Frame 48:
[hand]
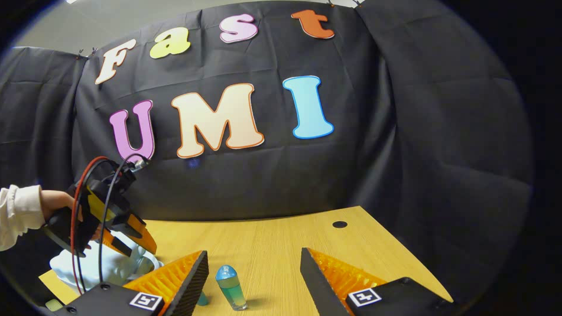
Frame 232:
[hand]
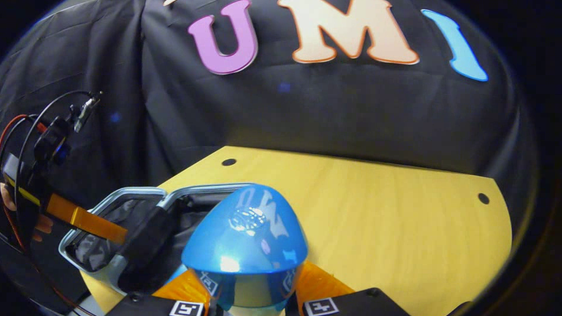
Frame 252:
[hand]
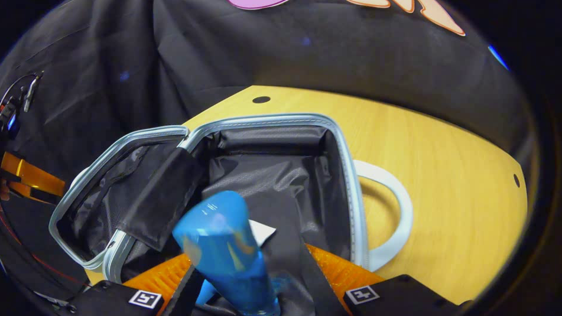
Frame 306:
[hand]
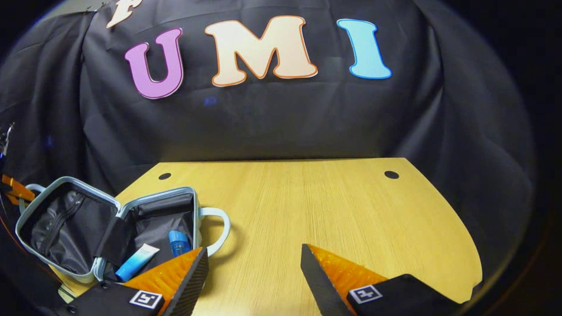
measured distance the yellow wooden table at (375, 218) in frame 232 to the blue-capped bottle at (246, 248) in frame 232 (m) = 0.383
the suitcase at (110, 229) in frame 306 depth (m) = 0.258
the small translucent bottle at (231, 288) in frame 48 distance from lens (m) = 0.250
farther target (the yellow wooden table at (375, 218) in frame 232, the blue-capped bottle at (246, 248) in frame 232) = yellow wooden table
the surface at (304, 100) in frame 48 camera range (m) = 0.760
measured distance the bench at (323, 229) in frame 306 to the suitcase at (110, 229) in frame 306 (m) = 0.496
